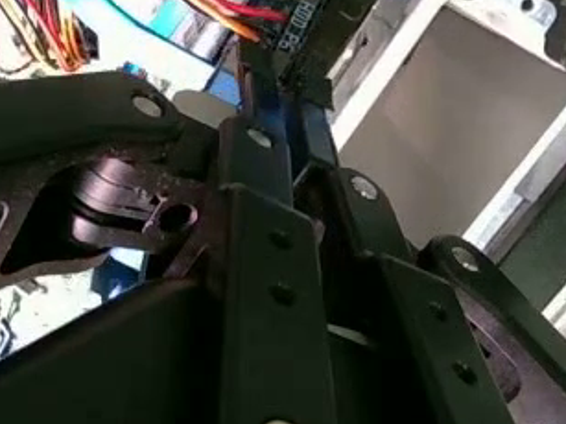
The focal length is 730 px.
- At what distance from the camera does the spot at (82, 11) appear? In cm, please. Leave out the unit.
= 14.6
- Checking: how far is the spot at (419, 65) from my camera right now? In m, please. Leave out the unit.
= 0.306
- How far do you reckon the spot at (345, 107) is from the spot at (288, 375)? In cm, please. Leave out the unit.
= 11.6
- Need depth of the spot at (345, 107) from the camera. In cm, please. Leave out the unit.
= 18.1
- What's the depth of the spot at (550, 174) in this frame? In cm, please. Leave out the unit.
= 18.0
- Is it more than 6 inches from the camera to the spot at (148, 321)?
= No.
